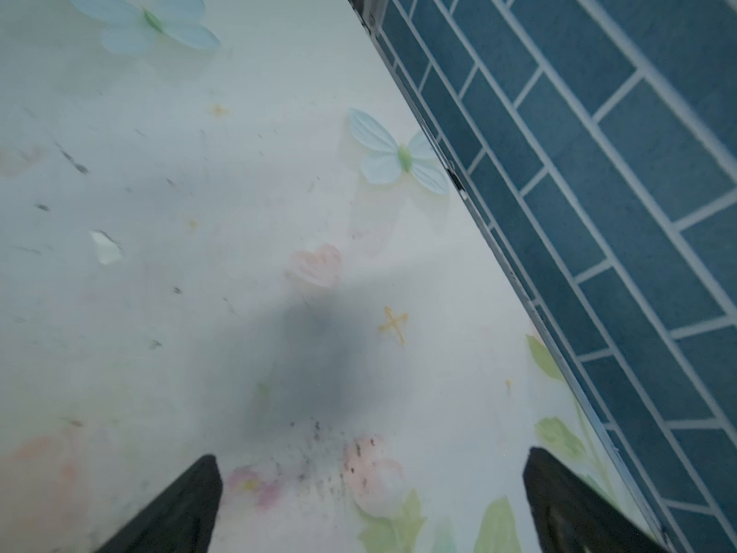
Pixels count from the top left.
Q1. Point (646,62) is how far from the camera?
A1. Around 21.5 centimetres.

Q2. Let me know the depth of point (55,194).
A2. Around 19.7 centimetres.

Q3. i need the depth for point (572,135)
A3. Around 26.4 centimetres.

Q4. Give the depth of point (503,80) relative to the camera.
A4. Around 30.8 centimetres.

